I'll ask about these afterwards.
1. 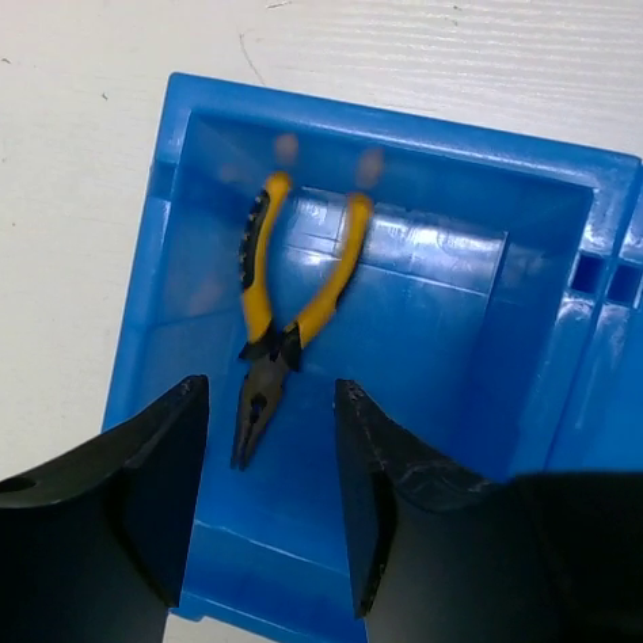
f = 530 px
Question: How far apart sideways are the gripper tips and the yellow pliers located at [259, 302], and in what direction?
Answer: 10 millimetres to the left

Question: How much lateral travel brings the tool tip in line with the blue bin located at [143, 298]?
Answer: 47 millimetres to the left

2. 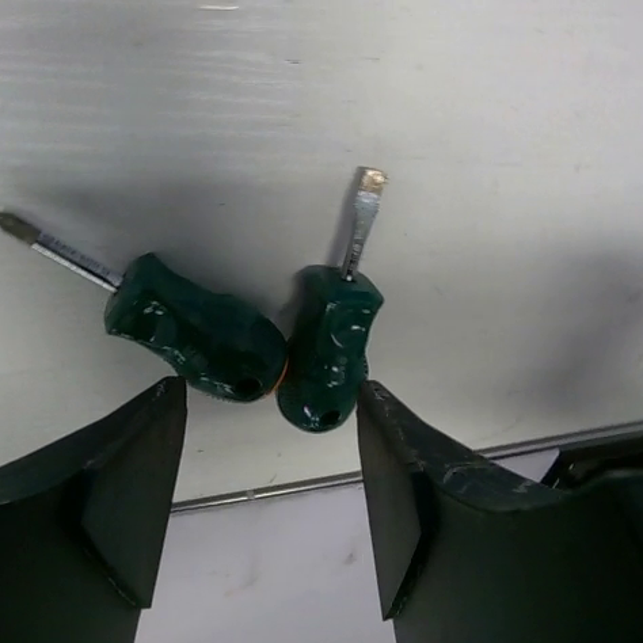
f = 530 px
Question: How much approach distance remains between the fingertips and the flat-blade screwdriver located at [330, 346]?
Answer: Around 30 millimetres

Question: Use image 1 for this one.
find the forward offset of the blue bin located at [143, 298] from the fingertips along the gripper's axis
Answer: Around 48 millimetres

